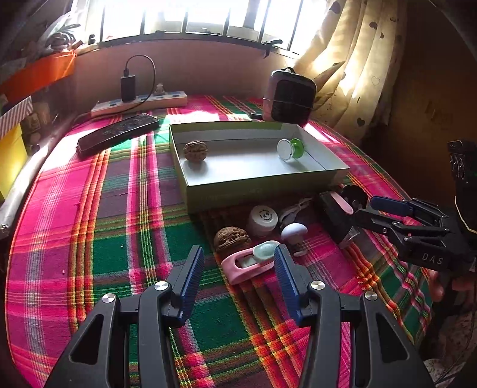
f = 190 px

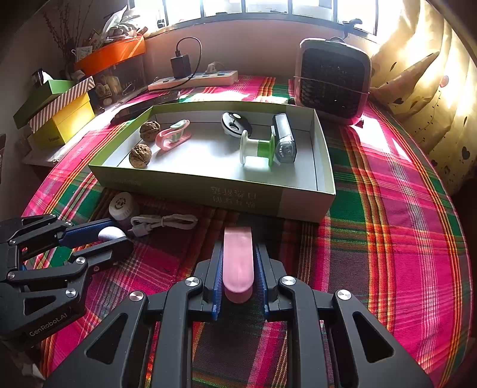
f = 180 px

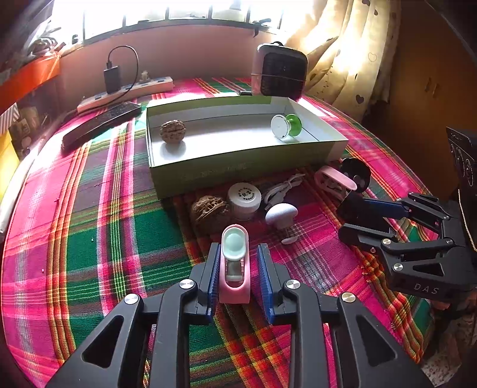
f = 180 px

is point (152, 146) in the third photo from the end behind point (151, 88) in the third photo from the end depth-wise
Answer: no
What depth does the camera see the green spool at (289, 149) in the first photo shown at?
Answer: approx. 272 millimetres
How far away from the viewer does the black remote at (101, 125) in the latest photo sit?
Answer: approx. 219 millimetres
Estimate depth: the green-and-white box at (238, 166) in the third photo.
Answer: approx. 161 millimetres
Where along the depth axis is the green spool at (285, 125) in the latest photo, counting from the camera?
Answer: approx. 219 millimetres
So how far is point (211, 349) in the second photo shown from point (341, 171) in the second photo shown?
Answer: approx. 200 millimetres
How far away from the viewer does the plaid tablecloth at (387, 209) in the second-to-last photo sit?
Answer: approx. 140 millimetres
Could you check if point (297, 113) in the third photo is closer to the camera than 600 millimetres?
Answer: yes
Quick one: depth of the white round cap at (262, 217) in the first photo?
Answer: approx. 169 millimetres
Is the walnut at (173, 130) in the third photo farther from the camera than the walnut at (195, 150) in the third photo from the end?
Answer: no
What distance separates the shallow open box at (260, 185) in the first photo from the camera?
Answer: approx. 188 millimetres
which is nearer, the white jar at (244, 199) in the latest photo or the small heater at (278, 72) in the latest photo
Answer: the white jar
